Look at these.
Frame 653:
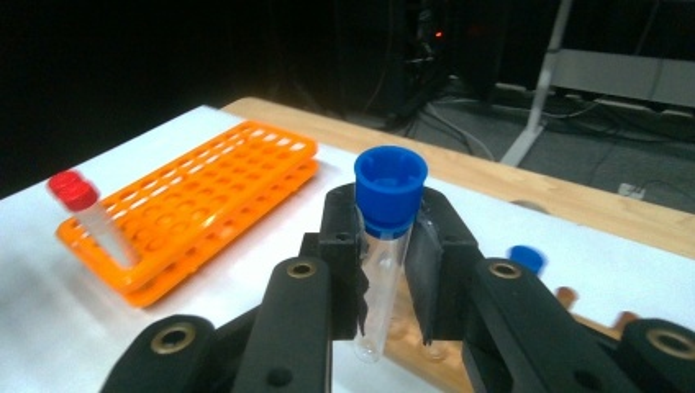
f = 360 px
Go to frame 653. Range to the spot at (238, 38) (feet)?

4.8 ft

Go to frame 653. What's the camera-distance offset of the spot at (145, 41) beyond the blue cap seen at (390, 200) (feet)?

3.4 ft

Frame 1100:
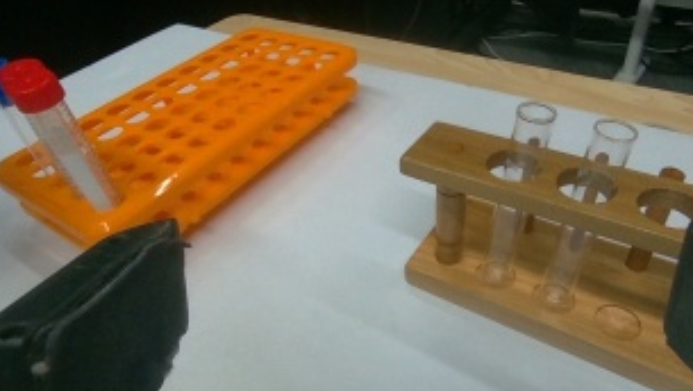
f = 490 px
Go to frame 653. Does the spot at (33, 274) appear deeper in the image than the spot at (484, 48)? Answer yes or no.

no

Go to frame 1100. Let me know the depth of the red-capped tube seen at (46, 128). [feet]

0.8 ft

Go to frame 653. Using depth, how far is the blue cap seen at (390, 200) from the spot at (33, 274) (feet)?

1.4 ft

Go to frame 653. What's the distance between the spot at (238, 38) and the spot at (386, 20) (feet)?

2.0 ft

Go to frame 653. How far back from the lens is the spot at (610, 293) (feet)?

0.9 ft

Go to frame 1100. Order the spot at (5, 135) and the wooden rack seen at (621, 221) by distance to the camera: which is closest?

the wooden rack seen at (621, 221)

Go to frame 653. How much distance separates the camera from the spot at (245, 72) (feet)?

5.1 ft

